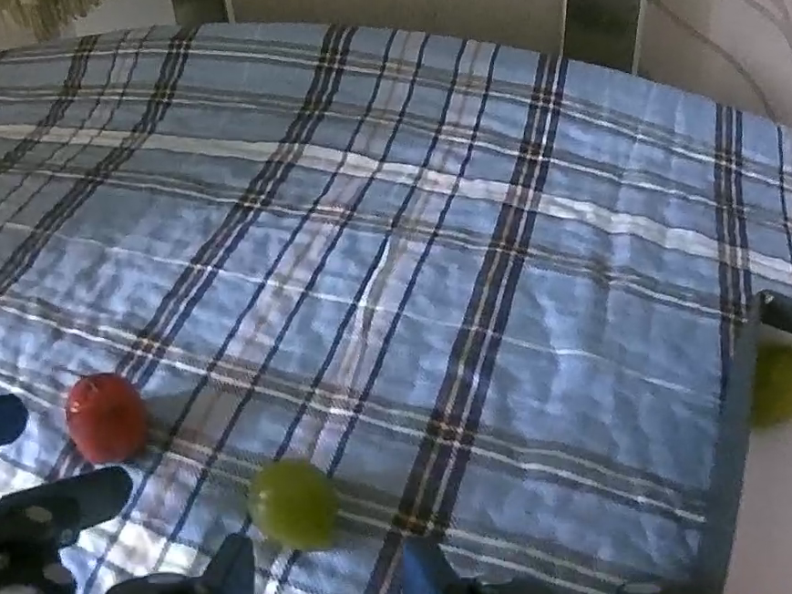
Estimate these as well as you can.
(1) dist the red fruit at (x=107, y=415) to the green fruit at (x=293, y=505)? [cm] Format: JSON
Solution: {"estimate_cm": 7}
(2) Tell me the width of the green fruit at (x=293, y=505) in the real world. [cm] Format: JSON
Solution: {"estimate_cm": 3}
(3) Quick one: depth of the green fruit at (x=293, y=505)? [cm] Format: JSON
Solution: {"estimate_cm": 20}
(4) The red fruit at (x=107, y=415) — depth? [cm] Format: JSON
Solution: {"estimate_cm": 22}
